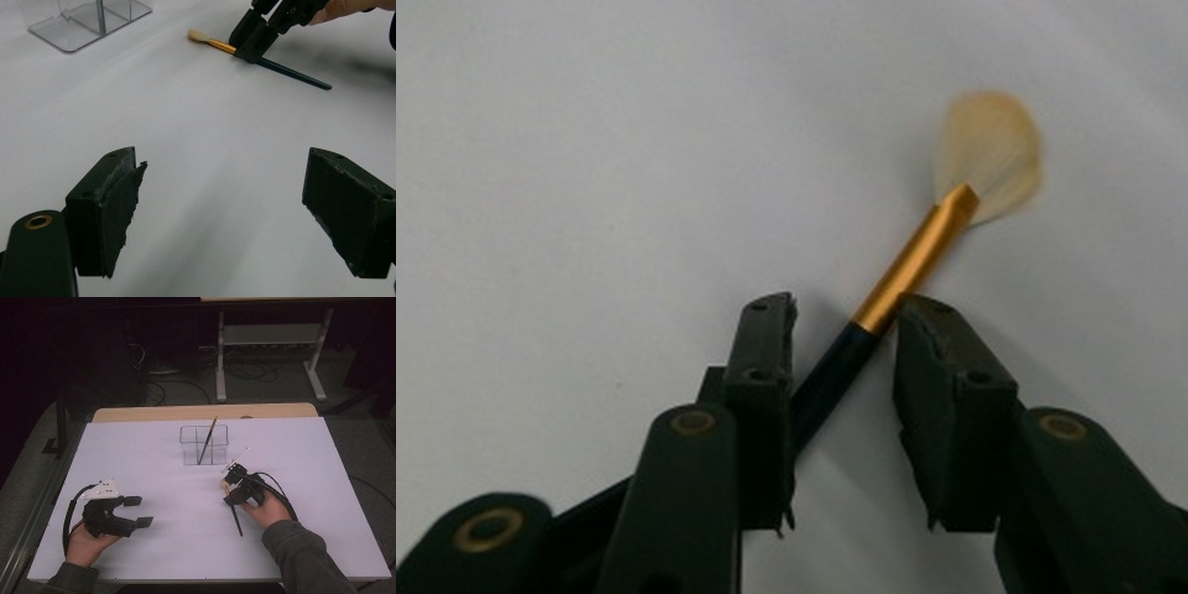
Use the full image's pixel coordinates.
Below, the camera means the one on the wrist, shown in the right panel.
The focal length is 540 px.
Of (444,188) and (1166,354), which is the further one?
(444,188)

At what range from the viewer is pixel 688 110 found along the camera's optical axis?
12.2 cm

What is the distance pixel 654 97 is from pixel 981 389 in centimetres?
9.8

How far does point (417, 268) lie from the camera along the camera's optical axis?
0.124m

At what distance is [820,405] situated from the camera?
0.352 feet

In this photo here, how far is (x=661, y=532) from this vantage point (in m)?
0.051

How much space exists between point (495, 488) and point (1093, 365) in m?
0.125

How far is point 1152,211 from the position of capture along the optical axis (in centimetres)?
10.8

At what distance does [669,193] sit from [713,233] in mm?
14

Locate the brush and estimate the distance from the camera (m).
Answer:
(911,266), 0.109 m

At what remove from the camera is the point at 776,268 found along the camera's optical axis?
115 millimetres

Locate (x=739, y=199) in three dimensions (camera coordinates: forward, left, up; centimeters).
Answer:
(11.8, 1.2, 2.1)

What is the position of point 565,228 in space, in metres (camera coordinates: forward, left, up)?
(0.121, 0.051, 0.015)

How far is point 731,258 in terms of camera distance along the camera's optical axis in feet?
0.380

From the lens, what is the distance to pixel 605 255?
0.119m

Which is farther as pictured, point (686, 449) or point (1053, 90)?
point (1053, 90)

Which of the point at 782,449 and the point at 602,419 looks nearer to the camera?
the point at 782,449
